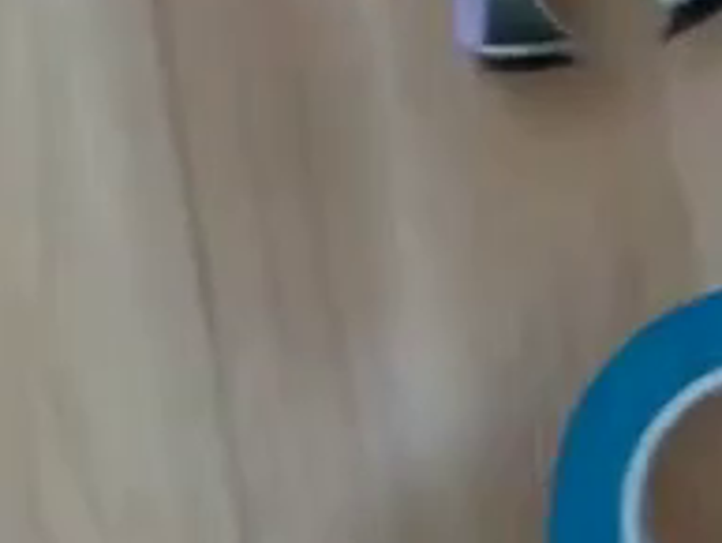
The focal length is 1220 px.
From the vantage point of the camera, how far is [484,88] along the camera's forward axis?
18.8 centimetres

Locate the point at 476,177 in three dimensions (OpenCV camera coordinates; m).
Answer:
(0.018, -0.014, 0.187)

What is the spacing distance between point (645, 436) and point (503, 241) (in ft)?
0.143

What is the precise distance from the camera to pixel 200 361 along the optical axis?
196 mm

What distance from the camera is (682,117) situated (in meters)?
0.180

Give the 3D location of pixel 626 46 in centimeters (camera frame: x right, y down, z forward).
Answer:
(4.0, -3.3, 18.3)

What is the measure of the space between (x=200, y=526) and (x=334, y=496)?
2.3 centimetres

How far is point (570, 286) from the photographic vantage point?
0.595ft

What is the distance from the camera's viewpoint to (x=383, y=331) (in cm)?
18.9

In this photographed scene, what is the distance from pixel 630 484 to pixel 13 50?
126mm

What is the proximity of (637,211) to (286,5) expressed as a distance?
0.213ft

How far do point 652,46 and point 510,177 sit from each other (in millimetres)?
29

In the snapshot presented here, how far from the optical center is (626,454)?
15.4 centimetres

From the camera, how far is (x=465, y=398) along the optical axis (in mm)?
184

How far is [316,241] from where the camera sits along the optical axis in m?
0.193

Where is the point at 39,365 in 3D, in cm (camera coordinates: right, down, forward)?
(-5.2, 1.6, 20.4)

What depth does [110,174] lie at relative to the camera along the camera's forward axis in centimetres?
20.4
